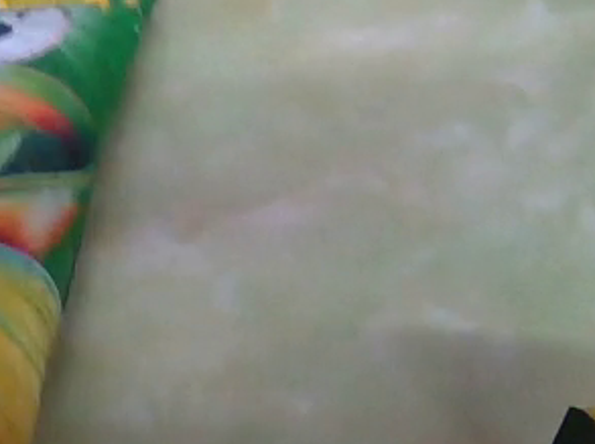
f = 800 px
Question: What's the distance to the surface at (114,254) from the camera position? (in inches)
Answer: 6.3 in

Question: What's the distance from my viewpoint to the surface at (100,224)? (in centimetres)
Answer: 16.4 cm

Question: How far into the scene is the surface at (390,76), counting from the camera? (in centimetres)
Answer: 18.2 cm

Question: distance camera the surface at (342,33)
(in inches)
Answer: 7.5 in

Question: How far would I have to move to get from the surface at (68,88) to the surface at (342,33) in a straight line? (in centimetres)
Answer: 6.8 cm

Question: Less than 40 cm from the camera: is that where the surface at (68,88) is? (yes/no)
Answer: Yes

